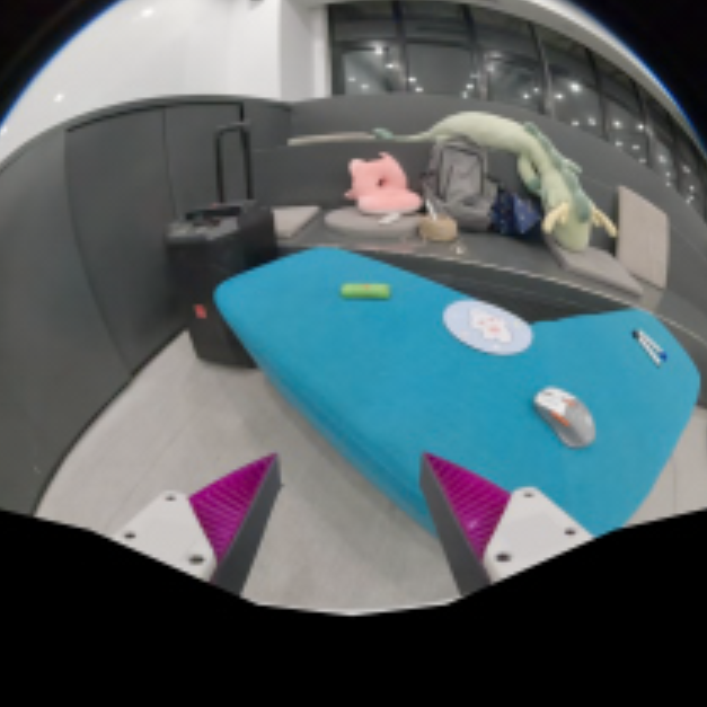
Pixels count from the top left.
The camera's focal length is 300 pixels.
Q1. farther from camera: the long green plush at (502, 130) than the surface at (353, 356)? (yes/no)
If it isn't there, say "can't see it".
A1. yes

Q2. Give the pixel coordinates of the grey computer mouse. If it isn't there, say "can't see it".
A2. (566, 414)

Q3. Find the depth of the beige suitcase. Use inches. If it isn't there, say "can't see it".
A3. can't see it

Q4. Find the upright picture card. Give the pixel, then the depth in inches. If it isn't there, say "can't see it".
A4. can't see it

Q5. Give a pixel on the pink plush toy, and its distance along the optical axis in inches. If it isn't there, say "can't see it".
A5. (380, 187), 48.8 in

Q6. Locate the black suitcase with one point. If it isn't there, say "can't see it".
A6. (211, 268)

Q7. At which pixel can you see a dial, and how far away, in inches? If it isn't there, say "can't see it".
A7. can't see it

